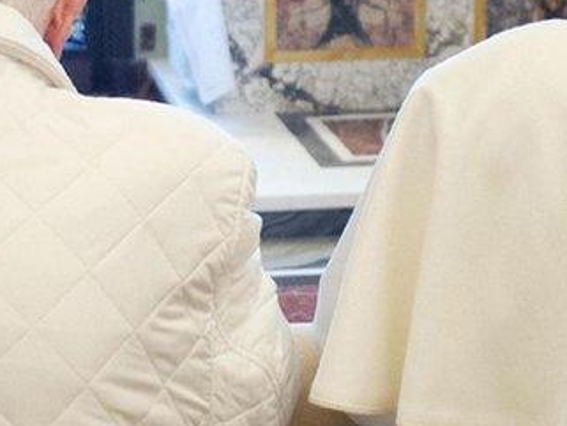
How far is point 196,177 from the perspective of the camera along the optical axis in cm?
206

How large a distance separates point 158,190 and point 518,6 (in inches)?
247

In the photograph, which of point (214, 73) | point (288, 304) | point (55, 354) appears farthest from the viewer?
point (214, 73)

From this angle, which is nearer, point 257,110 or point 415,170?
point 415,170

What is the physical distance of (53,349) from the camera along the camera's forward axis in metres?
1.99

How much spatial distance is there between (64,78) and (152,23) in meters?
6.99

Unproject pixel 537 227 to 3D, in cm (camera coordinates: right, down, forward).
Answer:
(24, 1, 218)

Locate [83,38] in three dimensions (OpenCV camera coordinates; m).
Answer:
(-0.79, -0.70, 9.10)

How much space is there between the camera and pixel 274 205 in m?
6.84

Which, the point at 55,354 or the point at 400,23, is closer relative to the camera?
the point at 55,354

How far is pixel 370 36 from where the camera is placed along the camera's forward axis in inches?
316

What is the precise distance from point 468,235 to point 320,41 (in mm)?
5833

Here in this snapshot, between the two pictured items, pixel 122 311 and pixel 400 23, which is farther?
pixel 400 23

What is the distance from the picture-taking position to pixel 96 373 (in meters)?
2.01

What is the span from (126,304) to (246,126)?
229 inches

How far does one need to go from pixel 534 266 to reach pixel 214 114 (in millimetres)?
5888

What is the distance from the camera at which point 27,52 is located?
208cm

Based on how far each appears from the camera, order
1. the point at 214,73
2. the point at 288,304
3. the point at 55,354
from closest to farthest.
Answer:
the point at 55,354 → the point at 288,304 → the point at 214,73

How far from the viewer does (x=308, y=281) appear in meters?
6.38

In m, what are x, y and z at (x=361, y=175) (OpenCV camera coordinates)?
(0.24, -0.12, 7.13)

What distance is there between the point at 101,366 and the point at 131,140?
203 mm

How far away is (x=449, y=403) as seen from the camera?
7.25 ft

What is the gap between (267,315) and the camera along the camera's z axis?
7.07 feet
